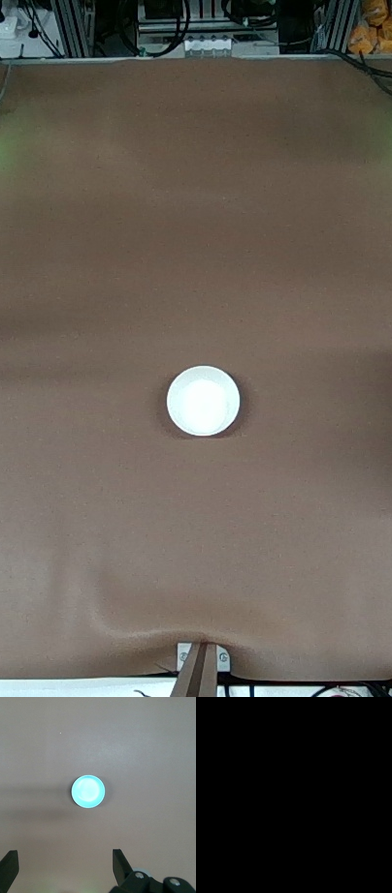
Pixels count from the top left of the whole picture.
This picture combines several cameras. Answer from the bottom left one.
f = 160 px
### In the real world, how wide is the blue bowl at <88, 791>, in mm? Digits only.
128

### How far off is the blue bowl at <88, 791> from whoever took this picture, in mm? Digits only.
621

